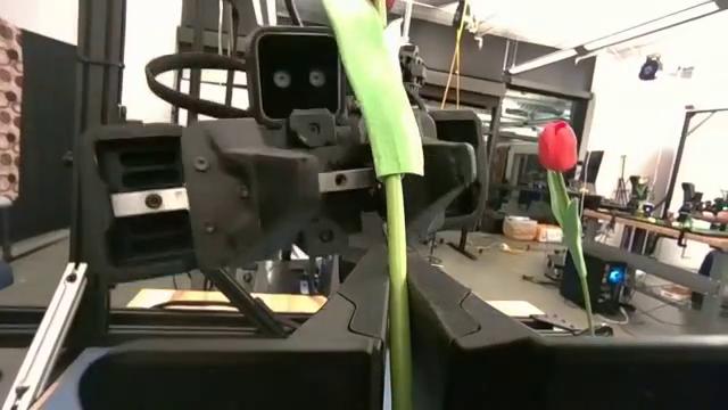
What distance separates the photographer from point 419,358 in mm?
80

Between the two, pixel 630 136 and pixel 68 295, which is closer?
pixel 68 295

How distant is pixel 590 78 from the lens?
16.212 ft

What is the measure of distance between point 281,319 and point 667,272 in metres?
3.190

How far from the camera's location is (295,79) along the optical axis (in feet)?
0.613

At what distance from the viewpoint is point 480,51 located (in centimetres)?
467.7

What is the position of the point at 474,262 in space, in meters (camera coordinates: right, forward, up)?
(1.252, 4.089, -0.676)

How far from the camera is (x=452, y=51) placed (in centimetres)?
465.6

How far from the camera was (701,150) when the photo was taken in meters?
3.280

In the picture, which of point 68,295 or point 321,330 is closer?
point 321,330

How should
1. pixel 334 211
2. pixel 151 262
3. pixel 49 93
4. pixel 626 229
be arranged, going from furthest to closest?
1. pixel 626 229
2. pixel 49 93
3. pixel 334 211
4. pixel 151 262

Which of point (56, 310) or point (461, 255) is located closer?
point (56, 310)

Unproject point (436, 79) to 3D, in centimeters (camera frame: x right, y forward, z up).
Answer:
(94.7, 469.4, 154.7)

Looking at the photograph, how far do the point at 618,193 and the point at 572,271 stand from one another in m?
0.985

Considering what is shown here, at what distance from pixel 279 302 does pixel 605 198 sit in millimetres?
3840

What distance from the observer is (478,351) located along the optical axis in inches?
2.13

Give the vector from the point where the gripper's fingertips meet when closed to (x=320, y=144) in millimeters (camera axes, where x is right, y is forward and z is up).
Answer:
(-31, 72, 46)

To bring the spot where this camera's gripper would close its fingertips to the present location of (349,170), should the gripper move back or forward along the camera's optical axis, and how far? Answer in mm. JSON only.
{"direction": "forward", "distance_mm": 74}

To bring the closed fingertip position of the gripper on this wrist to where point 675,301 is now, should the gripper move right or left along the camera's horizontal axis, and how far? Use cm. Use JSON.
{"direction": "right", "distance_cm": 227.0}

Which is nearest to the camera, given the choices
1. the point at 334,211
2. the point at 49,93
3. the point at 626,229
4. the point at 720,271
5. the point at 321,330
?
the point at 321,330

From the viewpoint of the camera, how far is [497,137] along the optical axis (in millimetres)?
4966

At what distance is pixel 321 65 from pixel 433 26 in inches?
195.13

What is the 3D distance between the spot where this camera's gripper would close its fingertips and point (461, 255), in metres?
4.392

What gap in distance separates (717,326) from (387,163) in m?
3.481

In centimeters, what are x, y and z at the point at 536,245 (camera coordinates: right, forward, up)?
(231.3, 488.3, -58.5)

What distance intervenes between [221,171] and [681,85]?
569.9cm

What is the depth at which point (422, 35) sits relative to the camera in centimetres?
459.0
